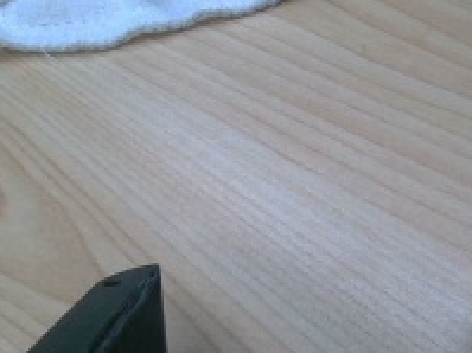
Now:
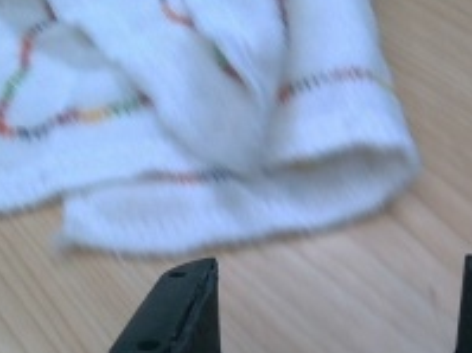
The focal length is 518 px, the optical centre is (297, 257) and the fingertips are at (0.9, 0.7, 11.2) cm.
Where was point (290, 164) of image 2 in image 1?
out of view
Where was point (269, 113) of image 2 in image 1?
out of view
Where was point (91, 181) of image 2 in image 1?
out of view
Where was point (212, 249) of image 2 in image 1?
[138, 38]
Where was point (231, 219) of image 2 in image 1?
[156, 10]
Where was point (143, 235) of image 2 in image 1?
[68, 33]
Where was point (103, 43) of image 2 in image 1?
out of view
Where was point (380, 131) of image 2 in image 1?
out of view
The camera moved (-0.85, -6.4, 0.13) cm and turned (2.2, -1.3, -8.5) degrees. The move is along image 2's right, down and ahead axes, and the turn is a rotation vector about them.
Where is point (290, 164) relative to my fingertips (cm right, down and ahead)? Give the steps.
Same point in image 1: out of view, so can't triangulate
Estimated depth ~ 17.2 cm
Right of the camera = (x - centre x) * depth / focal length = (290 - 297) * 17.2 / 518 = -0.2 cm
Down from the camera = (y - centre y) * depth / focal length = (164 - 257) * 17.2 / 518 = -3.1 cm
Offset = (right, down, depth) - fingertips = (-0.2, -3.1, 17.2) - (0.9, 0.7, 11.2) = (-1.1, -3.8, 6.0) cm
Between the fingers? no
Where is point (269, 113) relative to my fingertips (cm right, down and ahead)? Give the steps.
Same point in image 1: out of view, so can't triangulate
Estimated depth ~ 17.1 cm
Right of the camera = (x - centre x) * depth / focal length = (269 - 297) * 17.1 / 518 = -0.9 cm
Down from the camera = (y - centre y) * depth / focal length = (113 - 257) * 17.1 / 518 = -4.8 cm
Offset = (right, down, depth) - fingertips = (-0.9, -4.8, 17.1) - (0.9, 0.7, 11.2) = (-1.8, -5.5, 5.9) cm
Between the fingers? no
